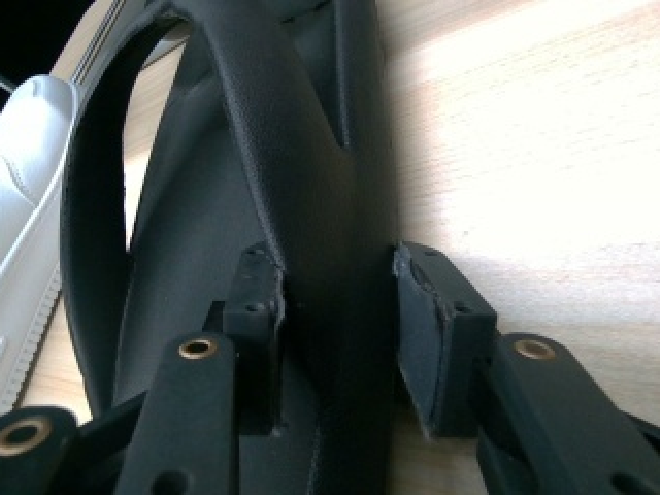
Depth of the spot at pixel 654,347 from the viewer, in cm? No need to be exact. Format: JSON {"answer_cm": 8}
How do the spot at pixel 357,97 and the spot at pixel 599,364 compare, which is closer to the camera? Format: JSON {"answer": "spot at pixel 599,364"}
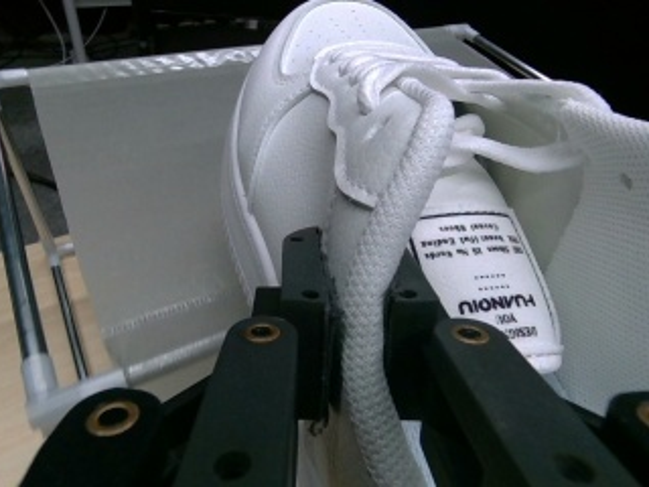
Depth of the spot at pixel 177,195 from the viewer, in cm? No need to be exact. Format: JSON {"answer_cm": 25}
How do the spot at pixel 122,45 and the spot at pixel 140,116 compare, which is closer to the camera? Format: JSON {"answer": "spot at pixel 140,116"}
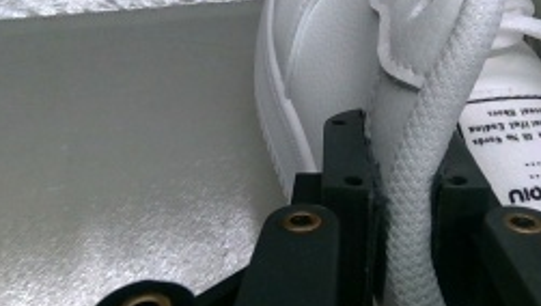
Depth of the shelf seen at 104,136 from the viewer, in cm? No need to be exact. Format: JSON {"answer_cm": 21}
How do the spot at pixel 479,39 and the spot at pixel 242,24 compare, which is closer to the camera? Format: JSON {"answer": "spot at pixel 479,39"}
